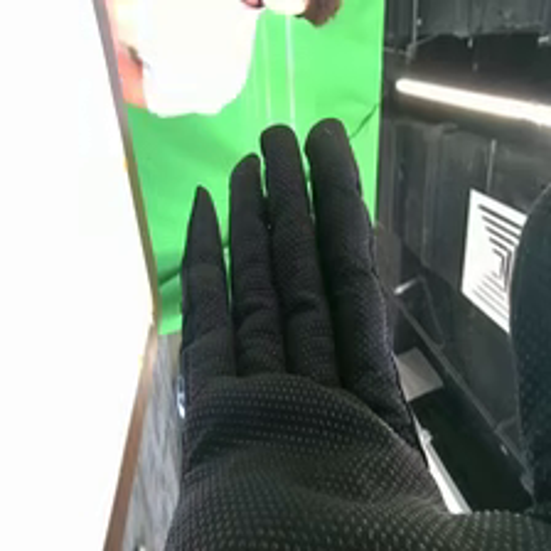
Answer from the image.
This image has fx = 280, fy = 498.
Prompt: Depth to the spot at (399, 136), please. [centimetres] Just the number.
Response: 257.5

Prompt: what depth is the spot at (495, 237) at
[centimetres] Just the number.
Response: 184.5

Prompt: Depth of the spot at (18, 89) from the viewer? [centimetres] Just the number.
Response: 20.5

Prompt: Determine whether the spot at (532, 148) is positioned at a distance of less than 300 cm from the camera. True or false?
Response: True

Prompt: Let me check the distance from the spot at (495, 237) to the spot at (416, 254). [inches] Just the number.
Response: 28.3

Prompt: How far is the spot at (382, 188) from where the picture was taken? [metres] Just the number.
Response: 2.858

